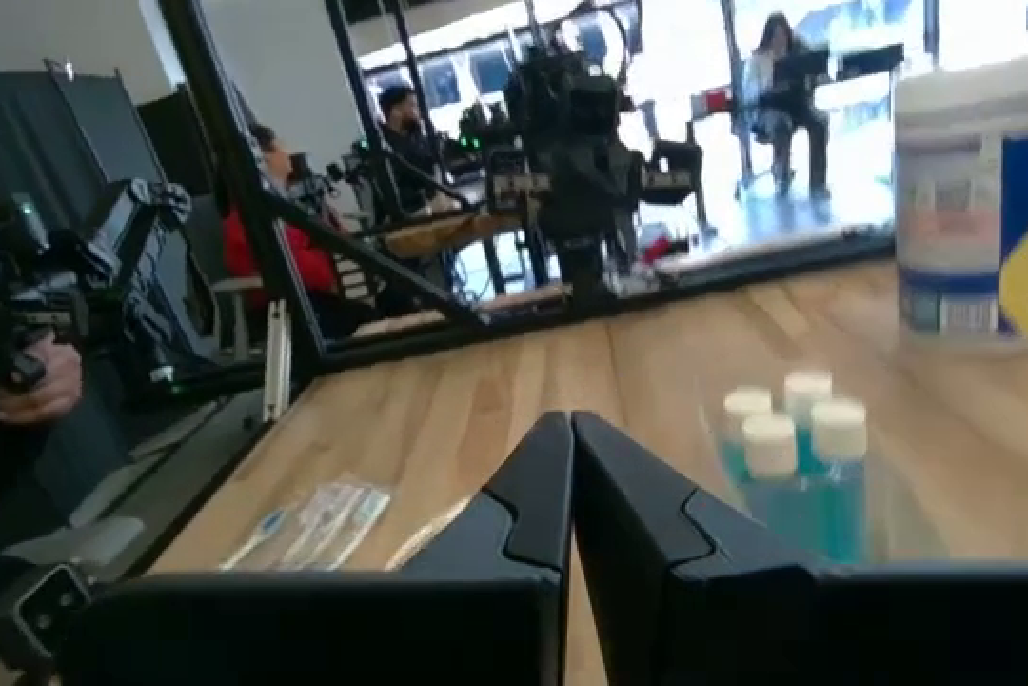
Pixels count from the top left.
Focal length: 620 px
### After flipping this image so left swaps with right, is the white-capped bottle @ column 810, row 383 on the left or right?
left

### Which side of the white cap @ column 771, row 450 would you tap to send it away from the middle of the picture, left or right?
left

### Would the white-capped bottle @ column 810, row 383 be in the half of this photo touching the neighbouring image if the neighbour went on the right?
yes

